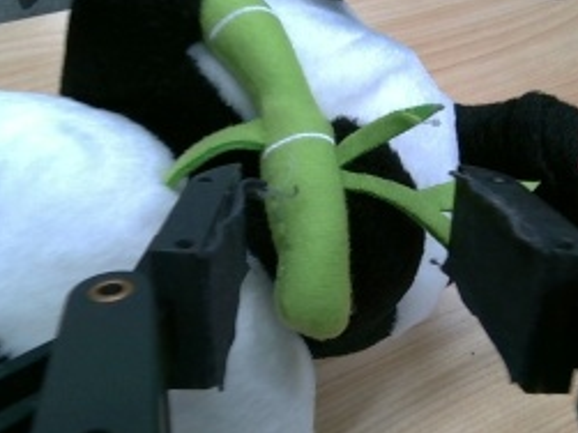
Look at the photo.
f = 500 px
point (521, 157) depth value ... 148 mm
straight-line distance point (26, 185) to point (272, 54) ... 67 mm
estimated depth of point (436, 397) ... 193 mm
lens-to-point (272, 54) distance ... 124 mm
